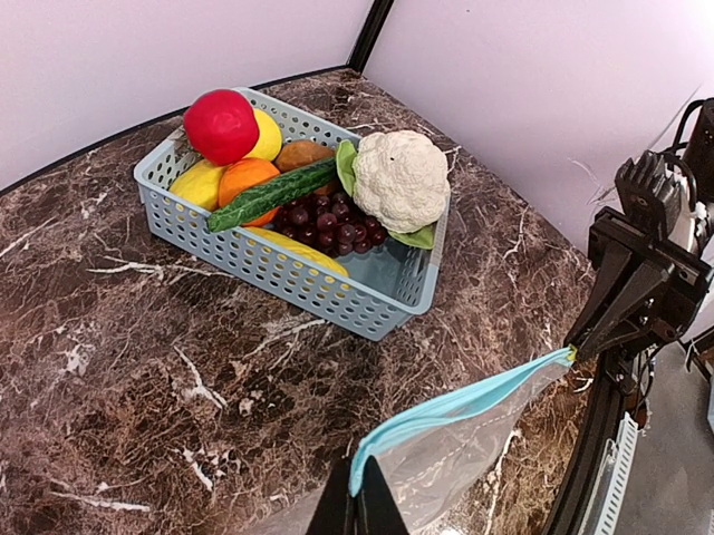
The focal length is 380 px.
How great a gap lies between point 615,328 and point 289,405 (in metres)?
0.269

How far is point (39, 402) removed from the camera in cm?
23.7

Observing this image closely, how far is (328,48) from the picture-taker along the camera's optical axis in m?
0.700

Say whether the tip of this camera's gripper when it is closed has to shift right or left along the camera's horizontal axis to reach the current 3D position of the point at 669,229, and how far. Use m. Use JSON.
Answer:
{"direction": "right", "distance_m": 0.186}

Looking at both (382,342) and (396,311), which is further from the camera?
(382,342)

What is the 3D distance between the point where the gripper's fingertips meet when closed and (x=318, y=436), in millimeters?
241

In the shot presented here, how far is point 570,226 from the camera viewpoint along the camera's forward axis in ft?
2.300

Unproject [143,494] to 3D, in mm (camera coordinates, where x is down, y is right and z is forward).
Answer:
(176, -160, 234)

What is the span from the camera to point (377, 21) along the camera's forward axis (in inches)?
27.91

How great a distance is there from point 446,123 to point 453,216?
321mm

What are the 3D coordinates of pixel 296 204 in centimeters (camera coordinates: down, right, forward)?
(-7.0, -5.5, 40.7)

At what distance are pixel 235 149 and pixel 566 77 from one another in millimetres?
597

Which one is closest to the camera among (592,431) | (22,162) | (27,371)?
(27,371)

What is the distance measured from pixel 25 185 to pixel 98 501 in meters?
0.362

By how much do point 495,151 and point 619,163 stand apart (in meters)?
0.259

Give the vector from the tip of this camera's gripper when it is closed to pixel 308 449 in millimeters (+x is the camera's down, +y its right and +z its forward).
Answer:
(101, -36, 211)

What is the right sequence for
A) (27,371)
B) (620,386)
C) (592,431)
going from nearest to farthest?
1. (27,371)
2. (592,431)
3. (620,386)

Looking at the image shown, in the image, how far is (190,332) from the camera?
32.7cm

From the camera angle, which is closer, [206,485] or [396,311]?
[206,485]

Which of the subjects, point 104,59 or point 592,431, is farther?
point 592,431

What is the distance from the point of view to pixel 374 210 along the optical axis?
39.0cm

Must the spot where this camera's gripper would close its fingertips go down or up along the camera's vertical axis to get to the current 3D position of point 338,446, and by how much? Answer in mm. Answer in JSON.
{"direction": "down", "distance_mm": 102}

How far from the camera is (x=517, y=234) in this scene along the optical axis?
1.935ft

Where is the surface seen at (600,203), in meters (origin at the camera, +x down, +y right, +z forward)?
(-0.130, 0.500, 0.634)

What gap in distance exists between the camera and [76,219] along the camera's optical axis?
1.126ft

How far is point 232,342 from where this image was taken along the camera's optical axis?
33.7 centimetres

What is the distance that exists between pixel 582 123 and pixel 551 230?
0.706 ft
